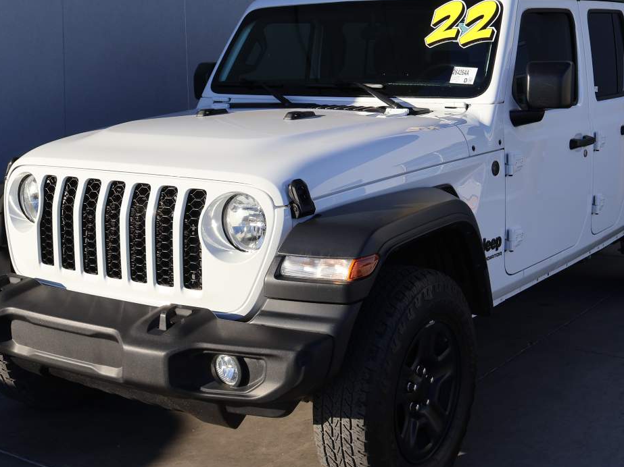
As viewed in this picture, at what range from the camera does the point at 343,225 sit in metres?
2.84

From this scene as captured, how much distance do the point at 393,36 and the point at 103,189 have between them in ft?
5.55

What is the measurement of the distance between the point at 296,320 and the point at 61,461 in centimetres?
144

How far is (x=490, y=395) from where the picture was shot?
4.26 meters

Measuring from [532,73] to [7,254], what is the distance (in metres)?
2.16

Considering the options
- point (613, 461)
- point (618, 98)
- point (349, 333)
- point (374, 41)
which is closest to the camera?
point (349, 333)

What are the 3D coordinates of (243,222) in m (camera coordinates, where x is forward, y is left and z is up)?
(2.92, 0.22, 0.04)

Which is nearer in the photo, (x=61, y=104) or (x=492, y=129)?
(x=492, y=129)

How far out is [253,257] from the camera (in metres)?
2.89

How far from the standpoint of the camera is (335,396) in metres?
2.91

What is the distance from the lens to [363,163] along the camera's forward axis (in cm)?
318

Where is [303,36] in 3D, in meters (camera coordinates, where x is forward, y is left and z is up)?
(4.45, 0.04, 0.95)

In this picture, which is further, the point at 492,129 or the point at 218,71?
the point at 218,71

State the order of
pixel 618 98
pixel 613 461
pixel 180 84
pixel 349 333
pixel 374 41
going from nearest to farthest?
1. pixel 349 333
2. pixel 613 461
3. pixel 374 41
4. pixel 618 98
5. pixel 180 84

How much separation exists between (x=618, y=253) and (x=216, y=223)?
511 cm

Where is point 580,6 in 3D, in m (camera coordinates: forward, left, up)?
(4.66, -1.36, 1.16)

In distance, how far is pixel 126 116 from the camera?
6144 millimetres

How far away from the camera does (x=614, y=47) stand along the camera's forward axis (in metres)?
5.06

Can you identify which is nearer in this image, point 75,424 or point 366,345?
point 366,345

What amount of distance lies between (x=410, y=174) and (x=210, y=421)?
1.14m

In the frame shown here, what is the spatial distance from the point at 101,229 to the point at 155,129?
651mm

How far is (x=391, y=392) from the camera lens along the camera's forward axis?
2943mm

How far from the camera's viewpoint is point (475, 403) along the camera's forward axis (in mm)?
4151
